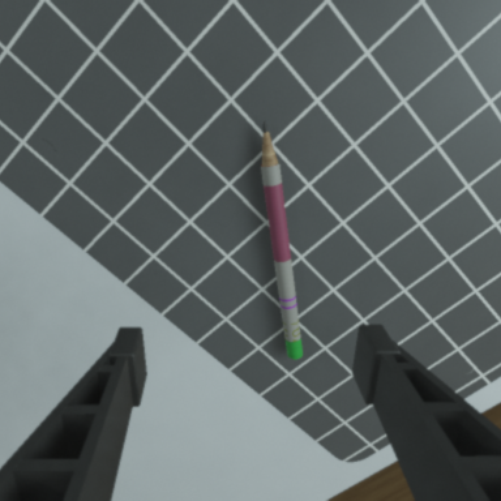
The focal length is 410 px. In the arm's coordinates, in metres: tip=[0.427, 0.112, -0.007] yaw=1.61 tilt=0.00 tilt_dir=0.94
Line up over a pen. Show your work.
Pen: at (281, 245)
Where the gripper would land: (238, 255)
Error right in the image ~ 0.020 m
Error up in the image ~ 0.009 m
Image right, in the arm's axes = (cos(yaw), sin(yaw)) = (cos(1.61), sin(1.61)) = (-0.039, 0.999)
Image up, in the arm's axes = (-sin(yaw), cos(yaw)) = (-0.999, -0.039)
Move = error right * image right + error up * image up = 0.020 * (-0.039, 0.999) + 0.009 * (-0.999, -0.039) = (-0.010, 0.020) m
New position = tip + move = (0.427, 0.112) + (-0.010, 0.020) = (0.417, 0.132) m
Distance to move = sqrt((-0.010)**2 + 0.020**2) = 0.022 m
Lined up already (within 0.02 m)? 0.022 >= 0.02, so no
